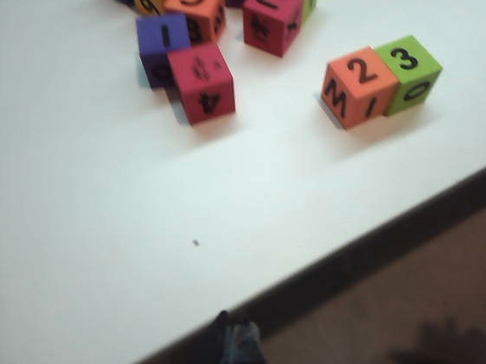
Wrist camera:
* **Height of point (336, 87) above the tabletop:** 4 centimeters
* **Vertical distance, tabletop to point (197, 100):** 4 centimeters
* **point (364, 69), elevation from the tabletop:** 5 centimeters
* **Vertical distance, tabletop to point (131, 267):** 0 centimeters
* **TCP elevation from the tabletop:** 23 centimeters
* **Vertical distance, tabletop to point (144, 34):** 5 centimeters
